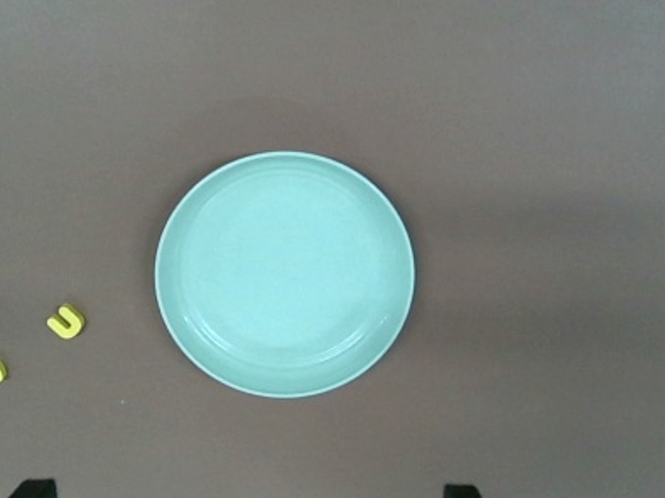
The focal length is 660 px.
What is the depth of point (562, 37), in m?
0.470
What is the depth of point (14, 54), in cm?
47.3
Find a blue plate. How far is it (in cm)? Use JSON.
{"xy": [286, 265], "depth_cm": 51.7}
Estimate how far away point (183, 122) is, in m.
0.487
